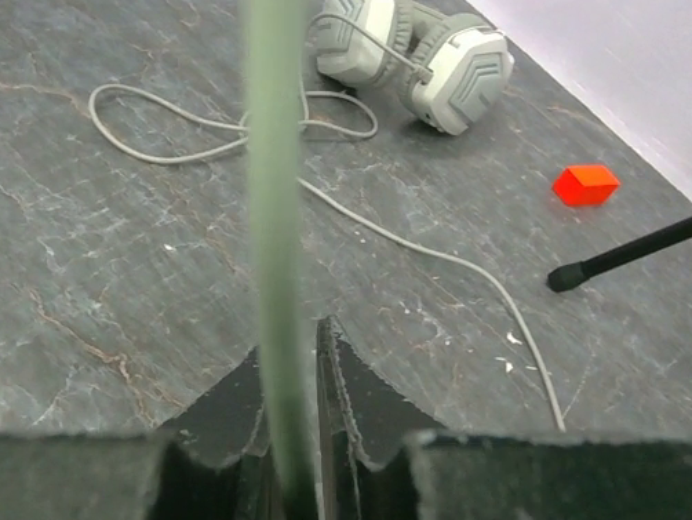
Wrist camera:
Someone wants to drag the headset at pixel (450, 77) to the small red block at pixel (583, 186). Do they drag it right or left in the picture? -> right
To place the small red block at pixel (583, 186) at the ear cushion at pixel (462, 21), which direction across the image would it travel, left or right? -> left
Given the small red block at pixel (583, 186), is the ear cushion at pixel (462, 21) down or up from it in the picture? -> up
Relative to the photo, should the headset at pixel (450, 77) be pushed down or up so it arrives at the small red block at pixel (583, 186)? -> down
